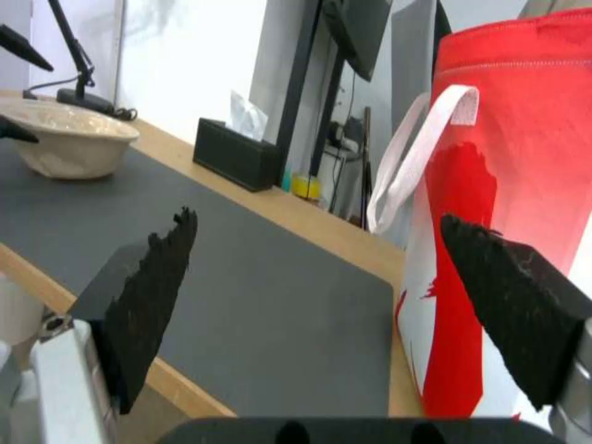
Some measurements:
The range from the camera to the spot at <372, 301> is 52.8 centimeters.
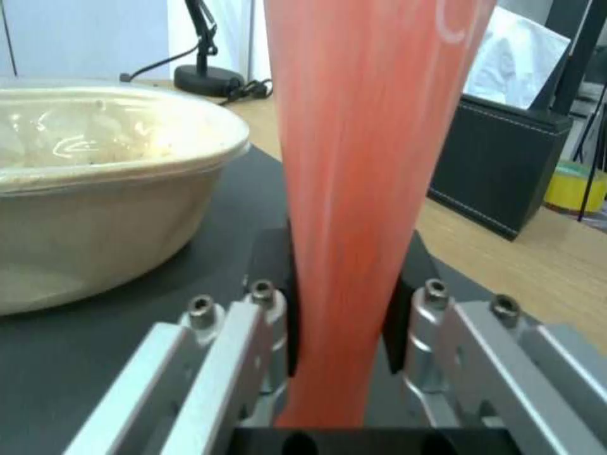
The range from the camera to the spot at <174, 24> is 101.1 centimeters.
